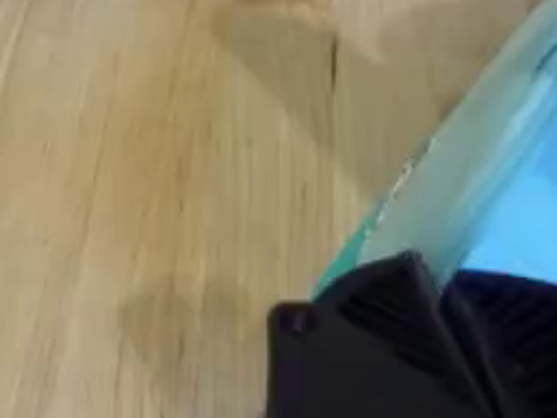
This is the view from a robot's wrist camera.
Question: How much distance separates the camera from the spot at column 302, row 40?
Answer: 348 mm

Question: Going by depth from the camera, is the spot at column 245, row 209 the nearer one relative to the spot at column 391, row 1? Write 1 for yes and 0 for no.
Answer: 1

Question: What is the distance between the camera and the spot at column 449, row 416?
Answer: 116 mm

Question: Can you tell if the spot at column 373, row 334 is closer to the camera than the spot at column 3, row 59? Write 1 for yes and 0 for no.
Answer: 1

Question: Depth reading at the spot at column 68, row 291?
Answer: 278 mm

